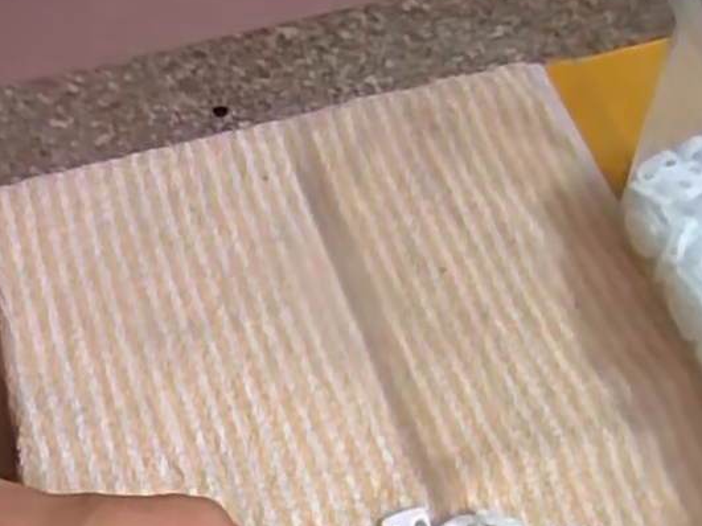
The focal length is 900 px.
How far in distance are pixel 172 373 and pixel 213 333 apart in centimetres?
2.5

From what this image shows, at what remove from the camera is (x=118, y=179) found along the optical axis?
415 millimetres

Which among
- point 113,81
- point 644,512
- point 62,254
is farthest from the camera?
point 113,81

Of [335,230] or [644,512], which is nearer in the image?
[644,512]

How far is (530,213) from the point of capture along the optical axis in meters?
0.419

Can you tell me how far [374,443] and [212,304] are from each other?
93 millimetres

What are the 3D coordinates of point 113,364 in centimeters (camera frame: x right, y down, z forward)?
(-10.1, 4.3, 37.3)

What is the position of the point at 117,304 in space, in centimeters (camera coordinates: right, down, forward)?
(-10.4, 1.8, 39.0)

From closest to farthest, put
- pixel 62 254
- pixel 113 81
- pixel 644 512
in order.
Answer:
pixel 644 512 → pixel 62 254 → pixel 113 81

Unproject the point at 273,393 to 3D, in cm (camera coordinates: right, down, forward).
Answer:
(-3.3, 5.5, 37.3)

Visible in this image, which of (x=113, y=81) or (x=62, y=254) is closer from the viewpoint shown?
(x=62, y=254)

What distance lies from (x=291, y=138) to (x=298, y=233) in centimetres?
5.0

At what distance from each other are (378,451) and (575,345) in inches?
3.90

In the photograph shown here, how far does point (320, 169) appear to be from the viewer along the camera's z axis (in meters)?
0.430

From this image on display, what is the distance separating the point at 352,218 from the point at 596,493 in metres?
0.160

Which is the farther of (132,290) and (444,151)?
(444,151)

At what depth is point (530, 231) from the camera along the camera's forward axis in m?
0.413

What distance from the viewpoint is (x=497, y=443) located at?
36.7cm

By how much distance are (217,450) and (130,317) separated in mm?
73

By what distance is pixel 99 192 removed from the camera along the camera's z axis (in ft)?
1.352

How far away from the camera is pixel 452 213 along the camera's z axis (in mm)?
417

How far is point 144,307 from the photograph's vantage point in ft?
1.276

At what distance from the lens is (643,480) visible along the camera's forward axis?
0.364 meters
